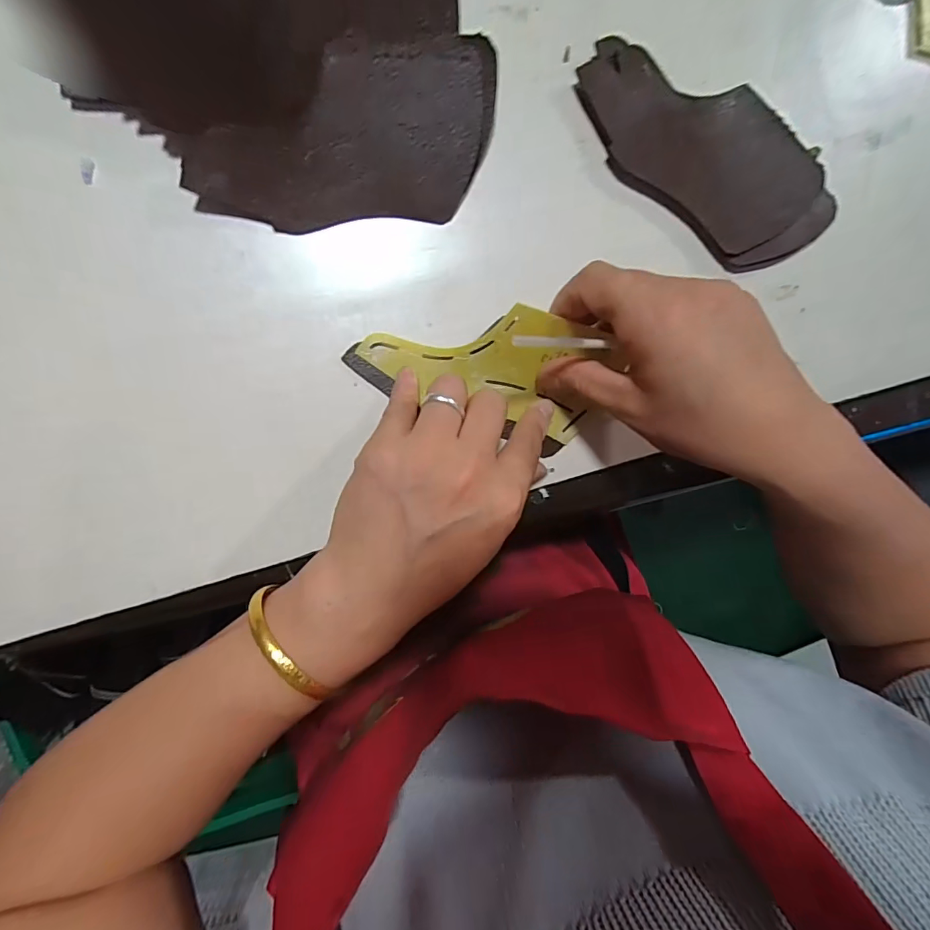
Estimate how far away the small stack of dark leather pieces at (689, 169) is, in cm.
26.6
